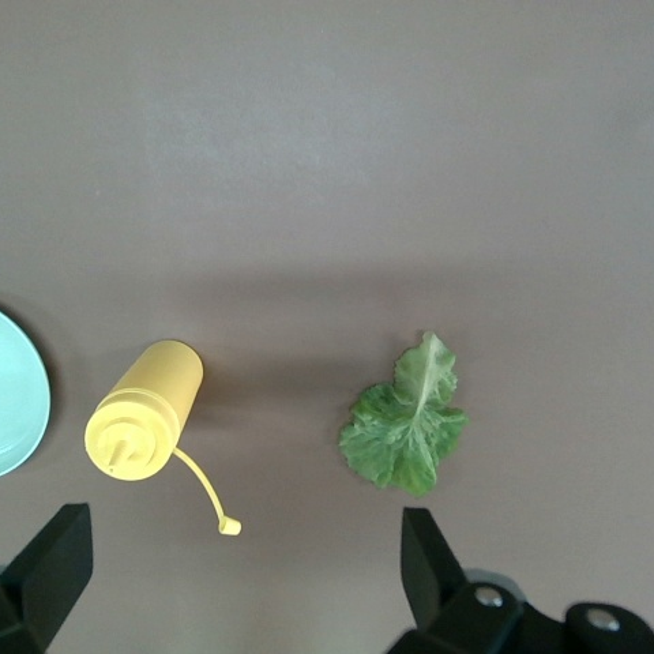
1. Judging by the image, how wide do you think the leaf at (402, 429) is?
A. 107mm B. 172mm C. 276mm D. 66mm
A. 107mm
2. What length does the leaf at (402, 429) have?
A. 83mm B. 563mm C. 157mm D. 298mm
C. 157mm
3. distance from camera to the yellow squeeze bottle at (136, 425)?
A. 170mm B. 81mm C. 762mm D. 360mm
D. 360mm
